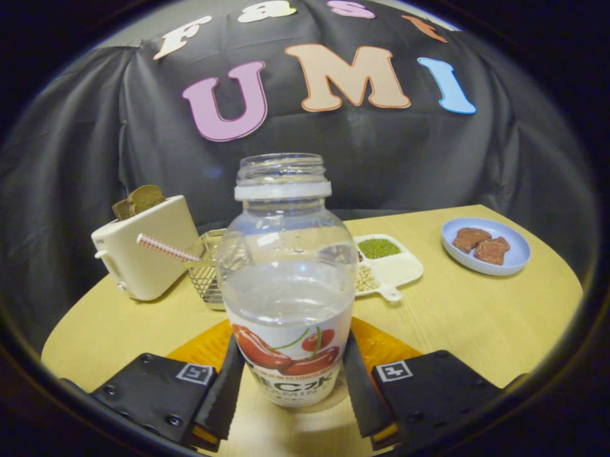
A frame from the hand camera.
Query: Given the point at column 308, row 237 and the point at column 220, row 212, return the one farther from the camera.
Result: The point at column 220, row 212
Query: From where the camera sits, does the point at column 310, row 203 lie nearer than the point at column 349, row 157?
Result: Yes
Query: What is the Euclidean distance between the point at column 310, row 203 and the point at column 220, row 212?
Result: 67.8 centimetres
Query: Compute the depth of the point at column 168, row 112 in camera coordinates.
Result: 53.1 centimetres
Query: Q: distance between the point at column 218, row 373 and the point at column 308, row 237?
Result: 8.5 centimetres
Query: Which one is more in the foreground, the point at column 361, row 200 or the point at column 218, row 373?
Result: The point at column 218, row 373
